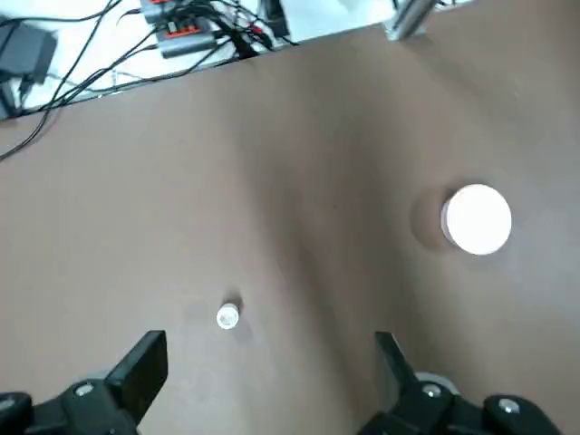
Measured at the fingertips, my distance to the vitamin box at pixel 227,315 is 16in.
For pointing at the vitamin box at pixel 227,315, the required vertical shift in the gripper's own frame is down.
